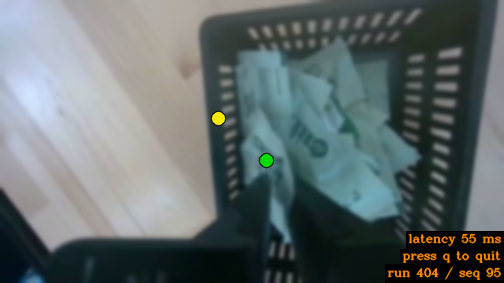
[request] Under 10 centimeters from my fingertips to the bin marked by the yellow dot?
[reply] Yep.
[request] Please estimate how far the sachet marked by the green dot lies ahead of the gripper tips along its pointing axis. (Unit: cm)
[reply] 2.2 centimeters.
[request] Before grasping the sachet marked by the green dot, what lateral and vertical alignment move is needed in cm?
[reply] 0.3 centimeters to the left and 0.1 centimeters up.
